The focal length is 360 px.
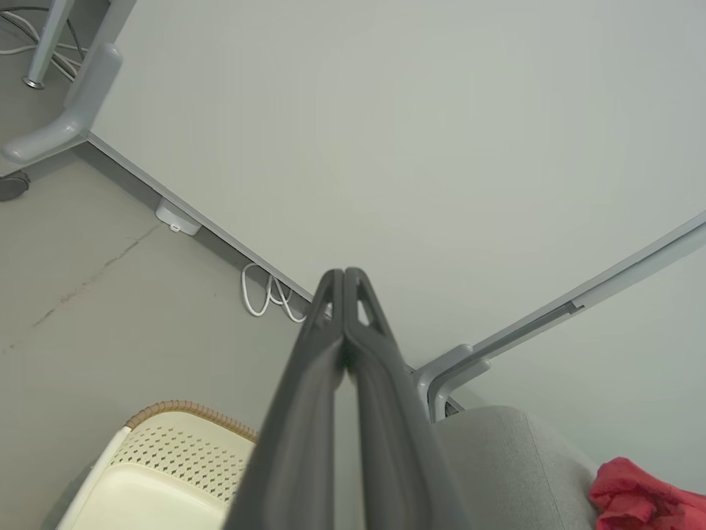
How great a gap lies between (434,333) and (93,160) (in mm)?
849

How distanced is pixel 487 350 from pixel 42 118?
1.116 meters

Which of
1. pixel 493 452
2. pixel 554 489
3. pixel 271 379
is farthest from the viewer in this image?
pixel 271 379

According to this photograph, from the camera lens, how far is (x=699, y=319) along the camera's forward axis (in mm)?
804

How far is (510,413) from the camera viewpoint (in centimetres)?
66.6

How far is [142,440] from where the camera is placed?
43.3 cm

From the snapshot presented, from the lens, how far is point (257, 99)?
1.977ft

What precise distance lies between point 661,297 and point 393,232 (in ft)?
2.049

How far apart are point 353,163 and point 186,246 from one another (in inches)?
15.77

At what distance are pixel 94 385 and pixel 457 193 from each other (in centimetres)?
66.2

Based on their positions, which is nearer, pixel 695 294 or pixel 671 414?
pixel 695 294

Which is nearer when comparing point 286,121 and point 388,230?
point 286,121

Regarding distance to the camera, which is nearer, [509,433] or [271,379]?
[509,433]

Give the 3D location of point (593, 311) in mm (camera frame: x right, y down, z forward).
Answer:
(559, 108, 823)

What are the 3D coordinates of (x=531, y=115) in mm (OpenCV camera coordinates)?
(301, -253, 591)

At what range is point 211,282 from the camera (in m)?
0.757

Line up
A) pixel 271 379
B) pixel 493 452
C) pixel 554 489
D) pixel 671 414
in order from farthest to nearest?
pixel 671 414
pixel 271 379
pixel 493 452
pixel 554 489

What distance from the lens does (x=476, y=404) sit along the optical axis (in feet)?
3.439

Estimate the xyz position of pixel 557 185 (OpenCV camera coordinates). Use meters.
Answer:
(0.383, -0.148, 0.659)

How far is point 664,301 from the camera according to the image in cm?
78.8

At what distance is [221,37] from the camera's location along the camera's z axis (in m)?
0.552

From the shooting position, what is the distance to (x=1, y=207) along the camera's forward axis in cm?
53.8

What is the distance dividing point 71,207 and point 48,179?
2.60 inches
